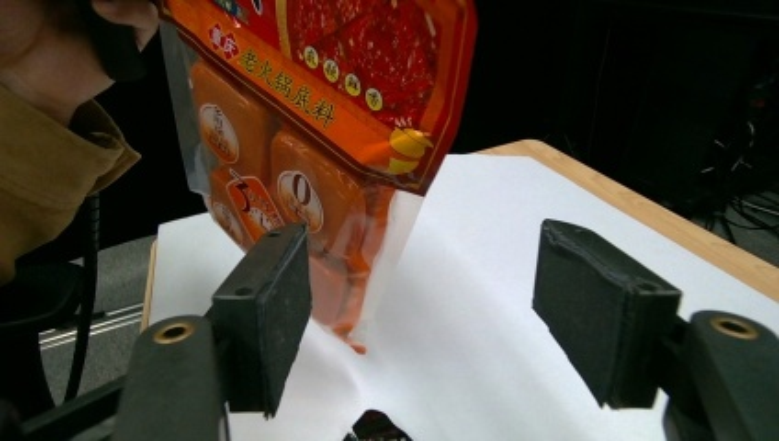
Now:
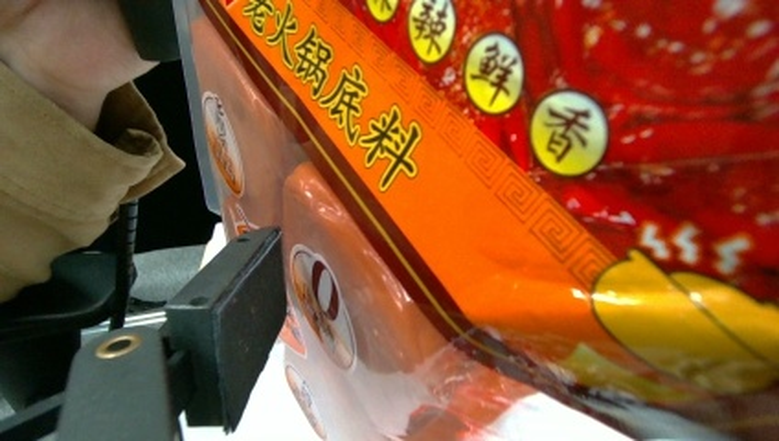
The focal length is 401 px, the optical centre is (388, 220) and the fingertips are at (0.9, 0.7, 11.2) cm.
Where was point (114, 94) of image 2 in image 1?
[81, 107]
